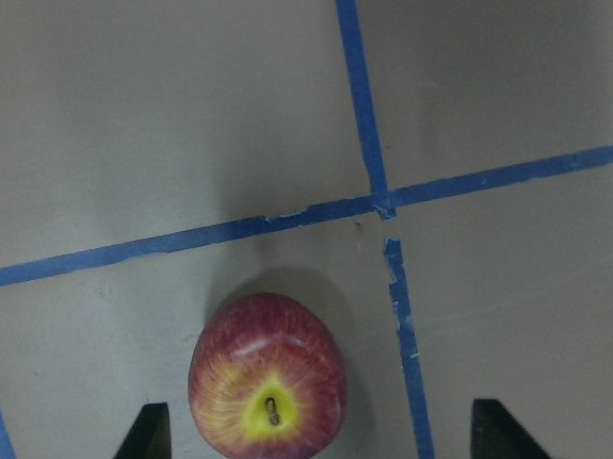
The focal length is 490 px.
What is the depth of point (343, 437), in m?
0.290
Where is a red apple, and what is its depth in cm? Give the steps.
Pixel: (268, 397)
Endpoints: (188, 388), (344, 374)
Size in the image = √((344 − 188)² + (388 − 374)²) = 157 px
Physical size ≈ 6.9 cm
Distance from the camera = focal length × physical size ÷ size in the image = 490 × 6.9 ÷ 157 = 21.5 cm
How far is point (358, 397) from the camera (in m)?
0.285
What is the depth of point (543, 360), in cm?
28.2
